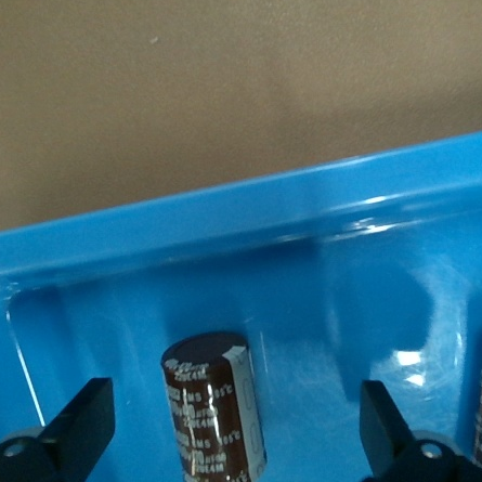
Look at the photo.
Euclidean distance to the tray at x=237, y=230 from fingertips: 3.2 inches
